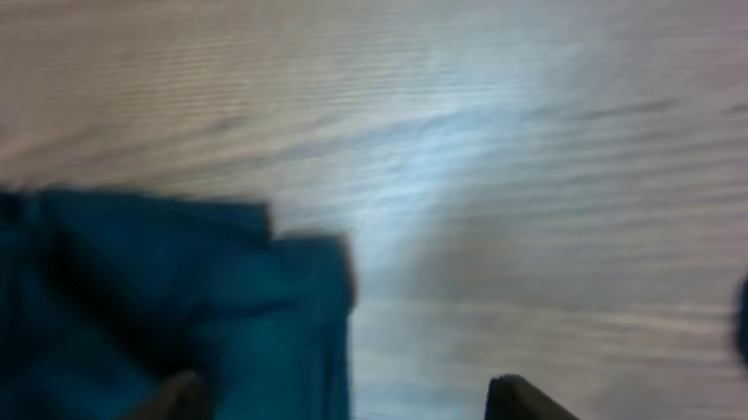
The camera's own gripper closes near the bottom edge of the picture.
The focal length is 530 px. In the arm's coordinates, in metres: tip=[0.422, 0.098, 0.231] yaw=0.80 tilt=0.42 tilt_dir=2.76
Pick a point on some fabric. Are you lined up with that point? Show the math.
Fabric: pixel (96, 270)
Going straight down, the gripper lands at: (412, 249)
Error right in the image ≈ -0.216 m
Error up in the image ≈ -0.019 m
Image right, in the arm's axes = (cos(yaw), sin(yaw)) = (cos(0.80), sin(0.80)) = (0.697, 0.717)
Image up, in the arm's axes = (-sin(yaw), cos(yaw)) = (-0.717, 0.697)
Move = error right × image right + error up × image up = -0.216 × (0.697, 0.717) + (-0.019) × (-0.717, 0.697) = (-0.137, -0.168) m
New position = tip + move = (0.422, 0.098) + (-0.137, -0.168) = (0.285, -0.070) m
Distance to move = √((-0.137)² + (-0.168)²) = 0.217 m
Lined up (within 0.02 m)? 0.217 ≥ 0.02, so no
